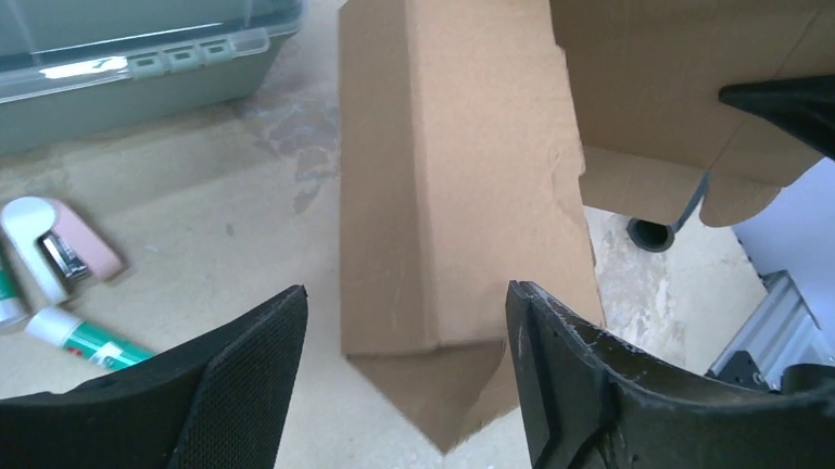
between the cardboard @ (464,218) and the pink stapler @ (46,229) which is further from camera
The pink stapler, it's more distant.

